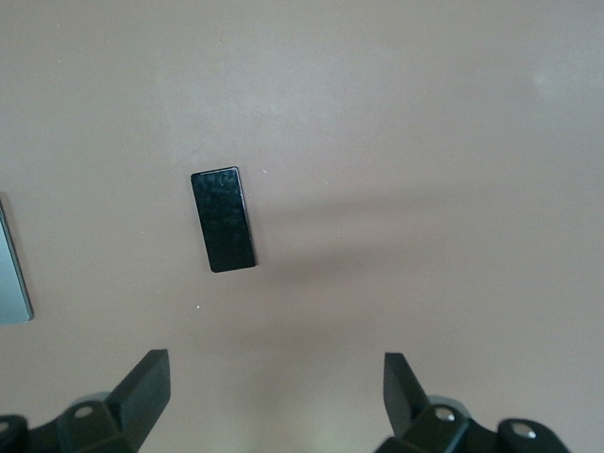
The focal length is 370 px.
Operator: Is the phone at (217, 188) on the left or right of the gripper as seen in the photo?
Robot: Left
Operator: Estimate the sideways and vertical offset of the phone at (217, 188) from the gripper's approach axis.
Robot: Left: 0.12 m, up: 0.07 m
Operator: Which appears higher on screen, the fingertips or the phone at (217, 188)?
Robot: The phone at (217, 188)
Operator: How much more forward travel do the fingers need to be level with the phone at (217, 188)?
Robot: 0.40 m
